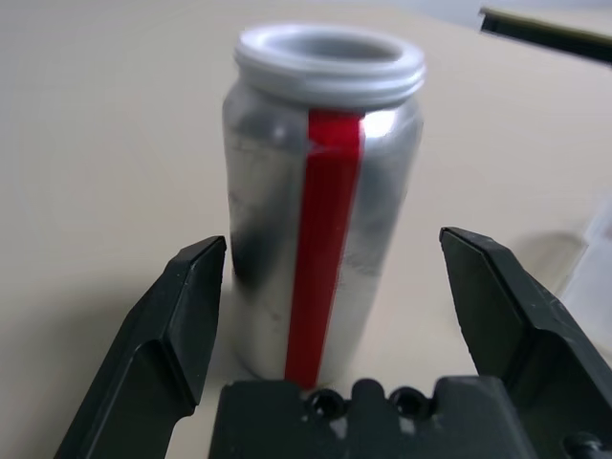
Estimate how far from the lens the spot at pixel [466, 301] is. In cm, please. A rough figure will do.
10 cm
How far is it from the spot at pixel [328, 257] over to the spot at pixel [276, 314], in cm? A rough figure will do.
3 cm
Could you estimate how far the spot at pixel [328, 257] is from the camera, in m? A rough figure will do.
0.10 m
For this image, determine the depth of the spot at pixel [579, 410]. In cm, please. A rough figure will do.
7 cm
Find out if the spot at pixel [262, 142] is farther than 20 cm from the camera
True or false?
False
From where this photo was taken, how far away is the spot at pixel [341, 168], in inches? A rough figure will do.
3 in
